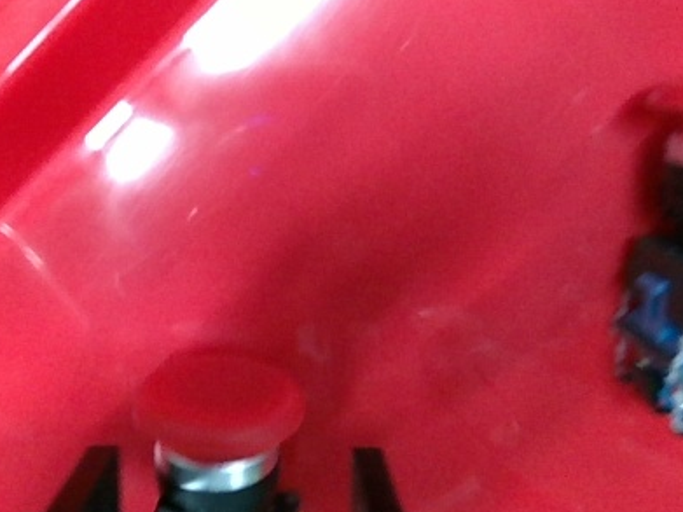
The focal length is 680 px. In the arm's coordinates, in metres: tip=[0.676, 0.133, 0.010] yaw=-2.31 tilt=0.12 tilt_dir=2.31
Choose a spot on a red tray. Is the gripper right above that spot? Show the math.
Red tray: pixel (411, 147)
Where the gripper would land: (233, 480)
Gap right in the picture ≈ 0.043 m
Gap up in the picture ≈ 0.079 m
Picture right, in the arm's axes = (cos(yaw), sin(yaw)) = (cos(-2.31), sin(-2.31)) = (-0.674, -0.739)
Picture up, in the arm's axes = (-sin(yaw), cos(yaw)) = (0.739, -0.674)
Move = gap right × picture right + gap up × picture up = 0.043 × (-0.674, -0.739) + 0.079 × (0.739, -0.674) = (0.029, -0.085) m
Goal = tip + move = (0.676, 0.133) + (0.029, -0.085) = (0.705, 0.048) m
Distance to move = √(0.029² + (-0.085)²) = 0.090 m
Lined up (within 0.02 m)? 0.090 ≥ 0.02, so no
